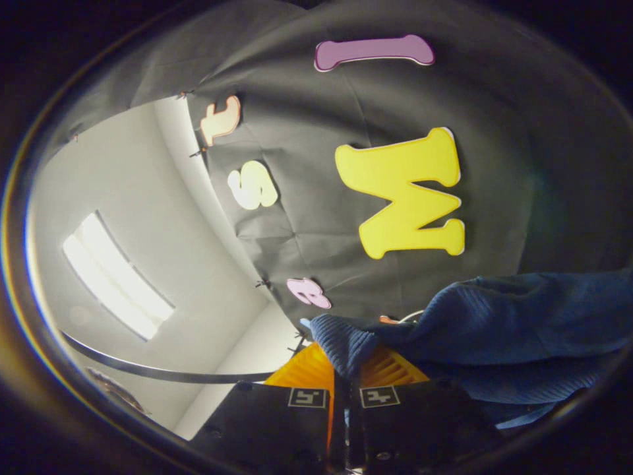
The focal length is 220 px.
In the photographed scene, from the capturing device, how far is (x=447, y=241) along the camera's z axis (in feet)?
1.442

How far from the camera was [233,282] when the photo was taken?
195.9 cm

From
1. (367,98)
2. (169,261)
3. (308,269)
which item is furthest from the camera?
(169,261)

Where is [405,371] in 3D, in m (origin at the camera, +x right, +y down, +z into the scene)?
(0.041, 0.075, 0.077)

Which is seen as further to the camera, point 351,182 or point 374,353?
point 351,182

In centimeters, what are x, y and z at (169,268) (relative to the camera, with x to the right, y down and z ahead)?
(-124.7, 27.5, 145.3)

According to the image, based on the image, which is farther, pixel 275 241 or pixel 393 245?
pixel 275 241

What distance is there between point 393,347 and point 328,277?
676mm

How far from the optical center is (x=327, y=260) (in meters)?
0.741

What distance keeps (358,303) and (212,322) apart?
5.387 ft

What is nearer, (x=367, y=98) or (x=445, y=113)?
(x=445, y=113)

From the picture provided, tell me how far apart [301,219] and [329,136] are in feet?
1.079

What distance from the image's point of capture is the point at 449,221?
41.6 centimetres

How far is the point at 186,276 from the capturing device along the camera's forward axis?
157.5 centimetres

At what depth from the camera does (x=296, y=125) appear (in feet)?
1.710

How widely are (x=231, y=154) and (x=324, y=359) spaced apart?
868 mm

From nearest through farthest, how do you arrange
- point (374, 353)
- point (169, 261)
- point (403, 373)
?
point (403, 373) < point (374, 353) < point (169, 261)

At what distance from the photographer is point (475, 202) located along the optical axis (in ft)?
1.175

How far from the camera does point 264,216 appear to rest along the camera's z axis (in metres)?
0.837

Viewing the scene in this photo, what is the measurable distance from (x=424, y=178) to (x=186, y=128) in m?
1.292

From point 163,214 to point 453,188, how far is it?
6.183 feet

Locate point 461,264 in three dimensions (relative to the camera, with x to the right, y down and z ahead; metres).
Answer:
(0.367, 0.076, 0.441)

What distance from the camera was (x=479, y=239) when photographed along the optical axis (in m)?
0.389
